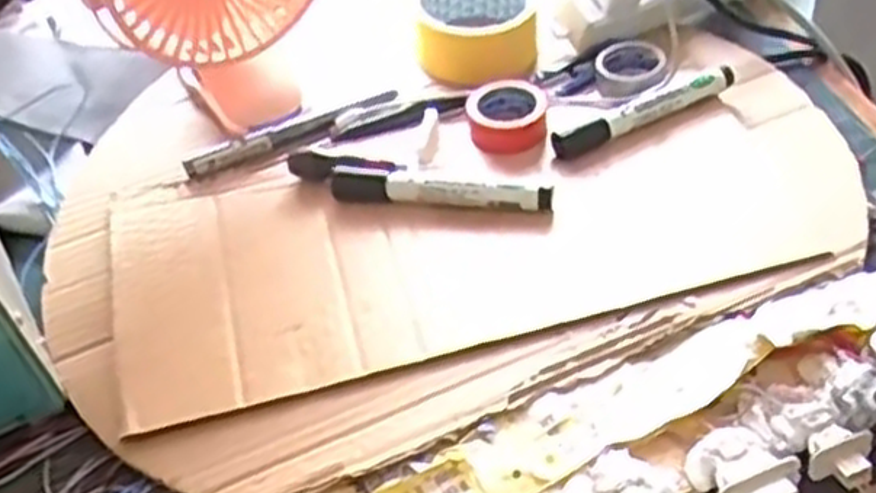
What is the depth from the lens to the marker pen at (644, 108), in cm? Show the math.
Opposite edges: (553, 150), (734, 75)
Real size across the view ≈ 12.3 cm
Apparent size = √((734 - 553)² + (150 - 75)²) = 196 px
Focal length ≈ 1000 px
Depth = focal length · real size / apparent size = 1000 · 12.3 / 196 = 62.8 cm
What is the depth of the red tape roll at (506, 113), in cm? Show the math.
Opposite edges: (465, 111), (547, 111)
Real size across the view ≈ 5.2 cm
Apparent size = 547 - 465 = 82 px
Depth = focal length · real size / apparent size = 1000 · 5.2 / 82 = 63.4 cm
